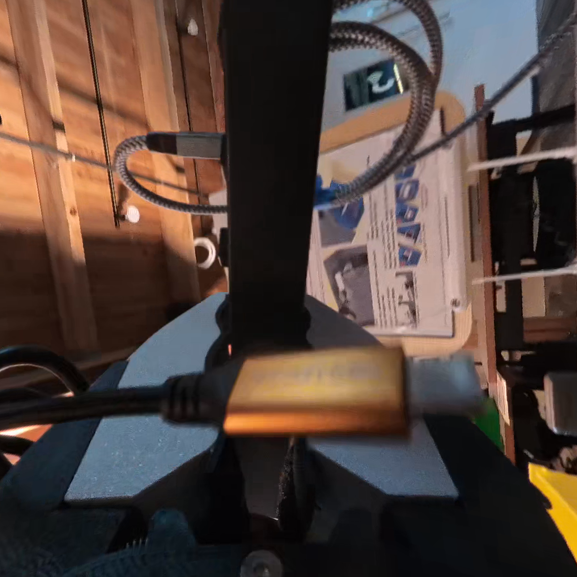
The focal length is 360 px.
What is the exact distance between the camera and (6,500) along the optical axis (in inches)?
2.18

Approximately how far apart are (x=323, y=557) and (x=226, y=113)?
0.270ft

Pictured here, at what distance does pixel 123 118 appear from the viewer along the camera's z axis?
11.126ft

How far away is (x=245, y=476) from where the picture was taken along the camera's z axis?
0.109m

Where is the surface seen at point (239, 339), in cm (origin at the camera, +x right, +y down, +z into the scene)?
(-1.4, 1.5, 10.1)

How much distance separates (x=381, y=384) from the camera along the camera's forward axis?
0.065m

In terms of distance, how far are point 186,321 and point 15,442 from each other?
76mm

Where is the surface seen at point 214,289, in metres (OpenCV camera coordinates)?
(-0.912, 0.042, 4.342)

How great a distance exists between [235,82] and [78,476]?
8.1 centimetres

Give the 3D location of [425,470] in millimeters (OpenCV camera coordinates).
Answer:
(25, 34, 65)

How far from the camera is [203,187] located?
172.84 inches

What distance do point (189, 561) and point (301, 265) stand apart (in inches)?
2.64

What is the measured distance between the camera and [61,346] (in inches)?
97.95

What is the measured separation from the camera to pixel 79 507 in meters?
0.056

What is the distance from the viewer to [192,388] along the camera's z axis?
0.229 ft

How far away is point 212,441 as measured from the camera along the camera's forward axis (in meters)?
0.069

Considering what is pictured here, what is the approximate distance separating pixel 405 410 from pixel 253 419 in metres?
0.026
